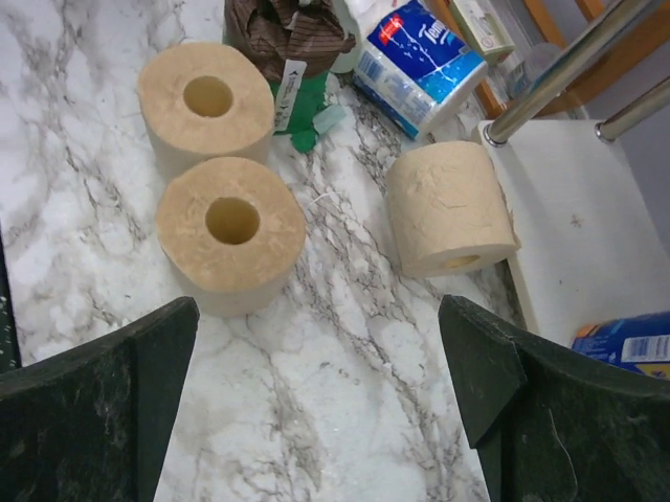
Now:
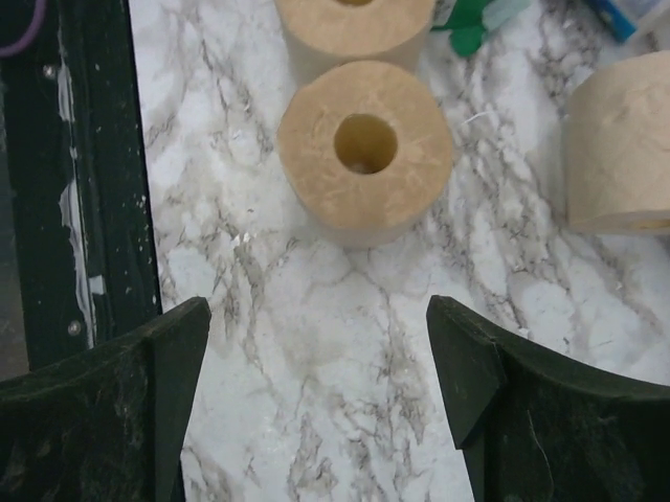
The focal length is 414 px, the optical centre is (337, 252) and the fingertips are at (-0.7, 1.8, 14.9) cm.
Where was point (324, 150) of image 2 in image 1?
[198, 228]
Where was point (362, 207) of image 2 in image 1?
[236, 271]
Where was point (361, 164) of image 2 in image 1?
[231, 240]
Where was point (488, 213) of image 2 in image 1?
[342, 272]
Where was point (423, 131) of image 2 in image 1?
[278, 206]
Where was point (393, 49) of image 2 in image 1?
[246, 147]
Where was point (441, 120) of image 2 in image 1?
[292, 199]
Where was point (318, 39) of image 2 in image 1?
[183, 142]
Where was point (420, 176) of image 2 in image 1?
[281, 241]
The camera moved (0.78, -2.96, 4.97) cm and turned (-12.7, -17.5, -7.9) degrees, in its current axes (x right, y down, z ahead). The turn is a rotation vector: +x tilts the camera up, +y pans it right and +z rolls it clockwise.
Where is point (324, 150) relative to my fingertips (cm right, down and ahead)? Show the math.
In image 1: (198, 228)
Lens distortion: small
With the camera's turn undone = (198, 228) rotated by (12.7, 17.5, 7.9) degrees = (337, 126)
Shift in y = 126 - 150 = -24 px
Pixels from centre = 126 - 252 = -126 px
Depth = (focal length * move down - pixels from centre * move ahead) / shift = (414 * (-2.96) - (-126) * 4.97) / (-24) = (-1225.44 - (-626.22)) / (-24) = -599.22 / (-24) = 25.0 cm
Right of the camera = (x - centre x) * depth / focal length = (324 - 337) * 25.0 / 414 = -0.8 cm
Down from the camera = (y - centre y) * depth / focal length = (150 - 252) * 25.0 / 414 = -6.2 cm
From the fingertips = (right, down, depth) - fingertips = (-0.8, -6.2, 25.0) - (-0.7, 1.8, 14.9) = (-0.1, -8.0, 10.1) cm
Is that point where the fingertips would close? no
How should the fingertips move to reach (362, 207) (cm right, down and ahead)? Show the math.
In image 1: (236, 271)
Lens distortion: small
With the camera's turn undone = (236, 271) rotated by (12.7, 17.5, 7.9) degrees = (369, 173)
Shift in y = 173 - 207 = -34 px
Pixels from centre = 173 - 252 = -79 px
Depth = (focal length * move down - pixels from centre * move ahead) / shift = (414 * (-2.96) - (-79) * 4.97) / (-34) = (-1225.44 - (-392.63)) / (-34) = -832.81 / (-34) = 24.5 cm
Right of the camera = (x - centre x) * depth / focal length = (362 - 337) * 24.5 / 414 = 1.5 cm
Down from the camera = (y - centre y) * depth / focal length = (207 - 252) * 24.5 / 414 = -2.7 cm
From the fingertips = (right, down, depth) - fingertips = (1.5, -2.7, 24.5) - (-0.7, 1.8, 14.9) = (2.2, -4.5, 9.6) cm
Is that point where the fingertips would close? no
